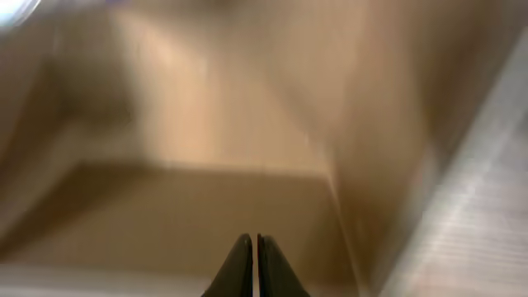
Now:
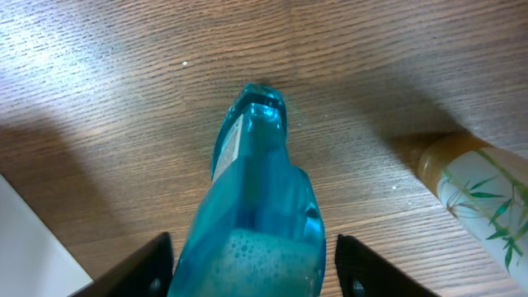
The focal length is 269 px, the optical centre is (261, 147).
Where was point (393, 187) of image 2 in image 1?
out of view
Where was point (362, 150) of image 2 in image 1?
out of view
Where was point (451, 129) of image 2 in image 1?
out of view
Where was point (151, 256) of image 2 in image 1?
on the gripper
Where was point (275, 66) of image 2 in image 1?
out of view
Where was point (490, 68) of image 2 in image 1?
out of view
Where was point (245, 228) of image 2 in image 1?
moved
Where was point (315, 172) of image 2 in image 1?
out of view
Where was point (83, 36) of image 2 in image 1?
out of view
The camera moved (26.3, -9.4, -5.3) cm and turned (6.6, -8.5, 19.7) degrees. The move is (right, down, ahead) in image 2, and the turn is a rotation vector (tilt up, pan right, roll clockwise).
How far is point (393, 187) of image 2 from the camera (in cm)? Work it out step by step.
Same point in image 1: out of view, so can't triangulate
Depth: about 20.4 cm
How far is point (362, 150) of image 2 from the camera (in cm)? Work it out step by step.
Same point in image 1: out of view, so can't triangulate
Depth: about 19.0 cm
